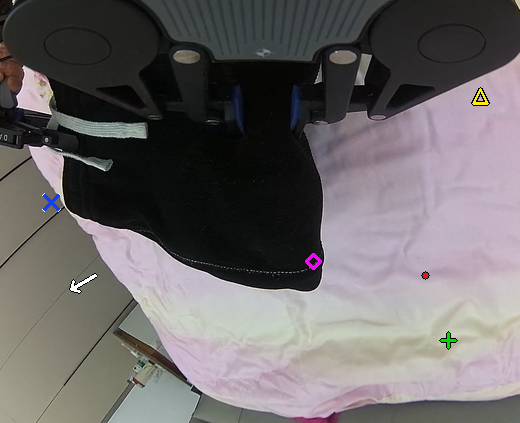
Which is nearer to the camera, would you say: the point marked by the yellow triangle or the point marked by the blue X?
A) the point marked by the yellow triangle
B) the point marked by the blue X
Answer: A) the point marked by the yellow triangle
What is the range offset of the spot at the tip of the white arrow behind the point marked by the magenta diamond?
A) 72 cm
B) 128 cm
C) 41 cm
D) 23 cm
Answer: B) 128 cm
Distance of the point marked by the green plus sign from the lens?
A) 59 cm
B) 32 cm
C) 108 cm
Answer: B) 32 cm
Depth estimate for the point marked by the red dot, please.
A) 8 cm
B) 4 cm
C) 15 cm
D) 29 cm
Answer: D) 29 cm
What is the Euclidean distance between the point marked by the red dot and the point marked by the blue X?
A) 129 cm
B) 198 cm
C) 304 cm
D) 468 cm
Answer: B) 198 cm
